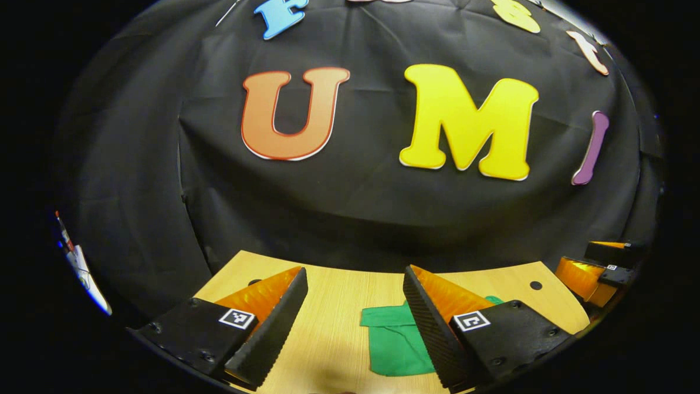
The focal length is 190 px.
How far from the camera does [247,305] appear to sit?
73 millimetres

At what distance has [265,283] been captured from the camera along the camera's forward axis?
0.336 feet

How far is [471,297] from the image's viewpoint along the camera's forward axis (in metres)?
0.076

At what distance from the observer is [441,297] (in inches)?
3.30

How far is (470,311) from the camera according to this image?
6.3 cm

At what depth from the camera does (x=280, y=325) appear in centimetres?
7.3

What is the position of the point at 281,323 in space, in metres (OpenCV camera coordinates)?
(-0.037, 0.077, 0.074)

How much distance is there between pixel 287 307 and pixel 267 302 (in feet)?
0.045

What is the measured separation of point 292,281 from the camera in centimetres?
11.1

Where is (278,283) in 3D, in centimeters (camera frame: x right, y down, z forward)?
(-4.7, 6.4, 10.5)

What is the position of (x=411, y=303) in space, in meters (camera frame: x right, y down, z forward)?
(0.041, 0.082, 0.103)

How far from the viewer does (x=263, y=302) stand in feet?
0.265

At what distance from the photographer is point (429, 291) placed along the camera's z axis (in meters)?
0.094

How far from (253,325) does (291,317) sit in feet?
0.138
